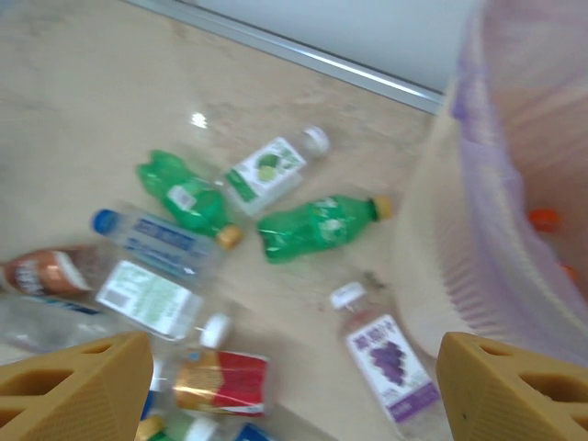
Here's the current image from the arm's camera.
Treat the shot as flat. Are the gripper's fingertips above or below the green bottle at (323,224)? Below.
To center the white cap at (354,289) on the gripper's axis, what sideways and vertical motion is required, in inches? 2.5 inches to the right; 7.0 inches down.
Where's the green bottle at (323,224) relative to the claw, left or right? Right.
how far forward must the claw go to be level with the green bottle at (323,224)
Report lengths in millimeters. 294 millimeters.
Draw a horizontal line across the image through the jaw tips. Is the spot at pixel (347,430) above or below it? Below.
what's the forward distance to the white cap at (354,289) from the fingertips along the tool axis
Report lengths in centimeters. 25.2 centimeters.
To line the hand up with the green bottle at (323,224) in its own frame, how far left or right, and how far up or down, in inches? 1.2 inches to the right; 4.6 inches down.
